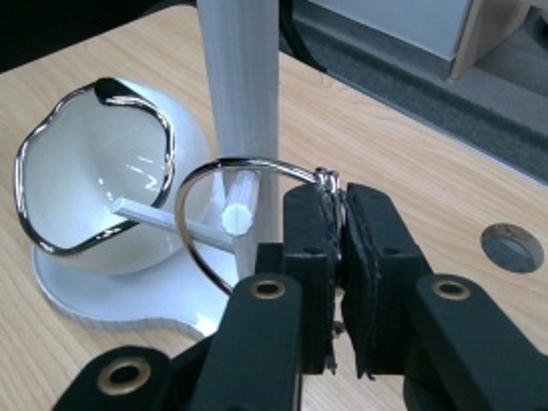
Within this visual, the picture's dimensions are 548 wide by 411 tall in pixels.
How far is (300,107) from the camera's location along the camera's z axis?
1.541 ft

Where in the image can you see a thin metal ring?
(205, 243)

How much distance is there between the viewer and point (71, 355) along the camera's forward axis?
300 mm

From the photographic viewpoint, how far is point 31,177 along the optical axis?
30.4cm

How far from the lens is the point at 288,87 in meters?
0.494

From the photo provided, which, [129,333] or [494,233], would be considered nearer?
[129,333]

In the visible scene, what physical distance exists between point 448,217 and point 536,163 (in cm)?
109.1

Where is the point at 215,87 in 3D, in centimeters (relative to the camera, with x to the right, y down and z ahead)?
(-1.6, -3.2, 11.9)

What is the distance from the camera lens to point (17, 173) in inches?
11.63

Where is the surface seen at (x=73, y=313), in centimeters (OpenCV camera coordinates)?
(-13.7, 7.4, 30.7)

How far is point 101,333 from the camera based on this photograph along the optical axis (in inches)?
12.18

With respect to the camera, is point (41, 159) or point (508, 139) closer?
point (41, 159)

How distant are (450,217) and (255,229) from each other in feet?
0.842

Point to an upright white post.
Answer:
(239,51)

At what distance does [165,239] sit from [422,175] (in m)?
0.242

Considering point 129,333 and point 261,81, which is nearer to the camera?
point 261,81

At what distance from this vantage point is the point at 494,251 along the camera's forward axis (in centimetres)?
34.5

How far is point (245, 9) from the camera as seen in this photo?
10.0 cm

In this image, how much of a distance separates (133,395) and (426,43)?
162.9cm

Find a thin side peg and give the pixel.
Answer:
(171, 219)
